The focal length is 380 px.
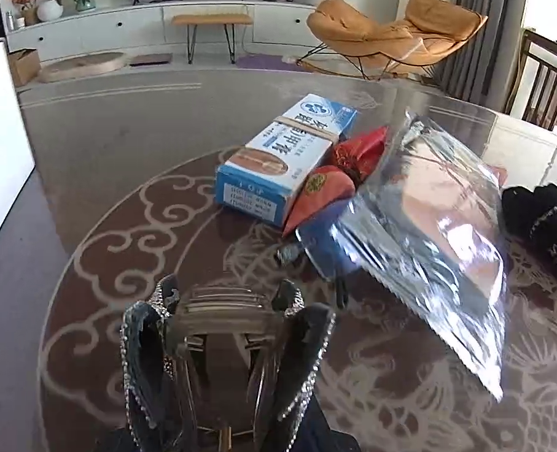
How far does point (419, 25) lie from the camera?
1.912 metres

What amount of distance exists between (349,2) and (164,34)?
136.4 centimetres

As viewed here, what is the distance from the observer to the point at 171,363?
0.083 m

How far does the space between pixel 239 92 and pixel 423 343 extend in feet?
1.017

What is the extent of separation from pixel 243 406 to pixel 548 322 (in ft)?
0.666

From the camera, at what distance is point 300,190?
0.684ft

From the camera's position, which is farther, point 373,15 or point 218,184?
point 373,15

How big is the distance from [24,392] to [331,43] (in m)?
1.944

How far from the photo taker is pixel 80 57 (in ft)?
7.566

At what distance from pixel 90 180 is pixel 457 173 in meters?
0.245

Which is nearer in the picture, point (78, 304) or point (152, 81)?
point (78, 304)

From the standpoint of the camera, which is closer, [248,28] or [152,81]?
[152,81]

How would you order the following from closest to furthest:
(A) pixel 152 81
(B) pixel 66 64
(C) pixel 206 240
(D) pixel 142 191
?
(C) pixel 206 240 → (D) pixel 142 191 → (A) pixel 152 81 → (B) pixel 66 64

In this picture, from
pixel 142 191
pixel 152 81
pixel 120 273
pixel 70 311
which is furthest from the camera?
pixel 152 81

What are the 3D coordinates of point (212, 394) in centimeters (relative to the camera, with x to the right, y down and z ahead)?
(-1.6, 4.1, 8.5)

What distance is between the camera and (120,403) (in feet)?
0.397

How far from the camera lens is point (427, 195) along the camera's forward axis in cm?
18.7

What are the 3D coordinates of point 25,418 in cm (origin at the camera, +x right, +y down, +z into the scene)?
(-9.7, 7.1, 10.7)

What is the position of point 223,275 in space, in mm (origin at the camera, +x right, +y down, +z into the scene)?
(-26, 24, 179)

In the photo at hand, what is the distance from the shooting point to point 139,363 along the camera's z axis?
0.243 feet

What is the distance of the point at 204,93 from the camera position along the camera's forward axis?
37.4 centimetres

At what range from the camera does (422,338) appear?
0.535 ft
